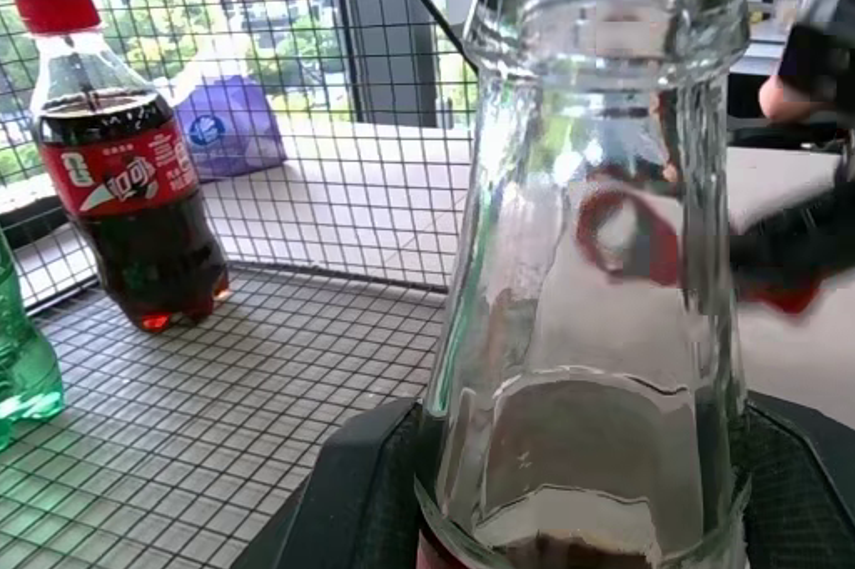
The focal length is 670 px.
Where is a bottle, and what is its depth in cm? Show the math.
Location: (106, 130)
Endpoints: (54, 179), (177, 128)
Size in the image = √((177 − 54)² + (179 − 128)²) = 133 px
Real size ≈ 5.8 cm
Depth = focal length × real size / size in the image = 670 × 5.8 / 133 = 29.2 cm
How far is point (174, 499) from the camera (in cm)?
23.7
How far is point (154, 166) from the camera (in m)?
0.301
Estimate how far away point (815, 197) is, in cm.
21.7
